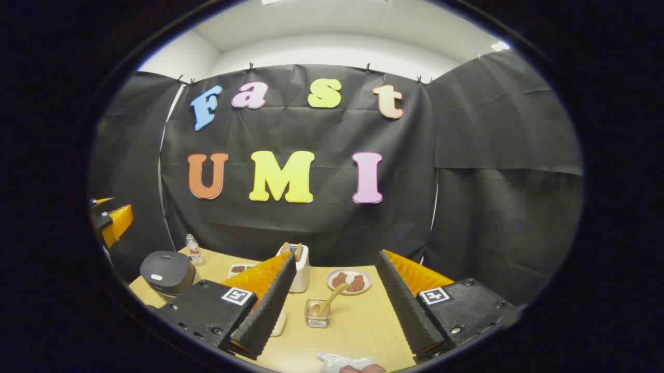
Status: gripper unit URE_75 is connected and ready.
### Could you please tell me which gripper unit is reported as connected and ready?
The gripper unit reported as connected and ready is URE_75.

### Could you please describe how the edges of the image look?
Dark, with a rounded fisheye border.

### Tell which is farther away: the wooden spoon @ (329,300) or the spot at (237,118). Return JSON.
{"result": "spot at (237,118)"}

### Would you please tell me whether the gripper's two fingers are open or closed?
The gripper's fingers are open.

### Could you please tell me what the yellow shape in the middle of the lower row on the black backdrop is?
It is a yellow letter M.

